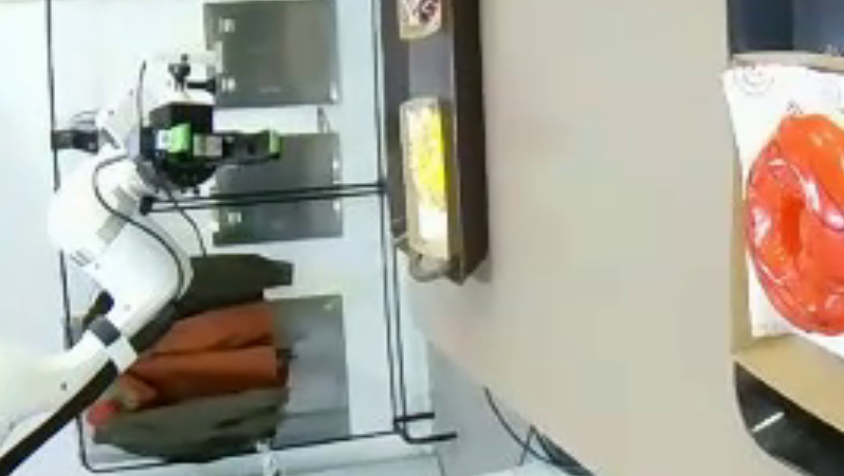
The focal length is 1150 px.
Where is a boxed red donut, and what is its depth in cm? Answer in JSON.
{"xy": [842, 144], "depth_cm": 44.2}
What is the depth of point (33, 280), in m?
4.103
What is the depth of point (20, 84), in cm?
409.7
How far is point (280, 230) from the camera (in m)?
4.433
